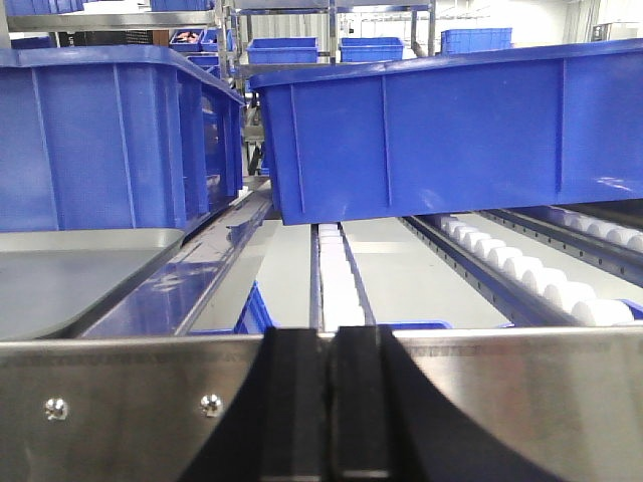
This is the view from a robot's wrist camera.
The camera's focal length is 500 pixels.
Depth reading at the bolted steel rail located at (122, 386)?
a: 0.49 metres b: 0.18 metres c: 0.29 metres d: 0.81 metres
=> b
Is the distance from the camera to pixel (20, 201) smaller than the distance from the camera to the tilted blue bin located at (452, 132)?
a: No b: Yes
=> b
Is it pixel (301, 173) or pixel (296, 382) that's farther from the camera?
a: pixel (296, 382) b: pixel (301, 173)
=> b
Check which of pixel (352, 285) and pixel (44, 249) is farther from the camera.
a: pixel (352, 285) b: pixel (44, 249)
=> b
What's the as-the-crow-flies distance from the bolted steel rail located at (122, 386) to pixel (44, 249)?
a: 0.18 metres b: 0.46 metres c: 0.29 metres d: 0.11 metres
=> c
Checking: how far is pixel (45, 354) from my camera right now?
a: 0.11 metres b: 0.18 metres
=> b
